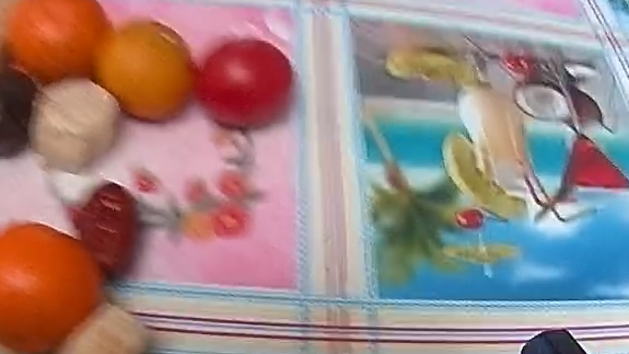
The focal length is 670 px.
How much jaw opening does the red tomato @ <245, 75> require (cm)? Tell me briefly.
Just about 3.1 centimetres.
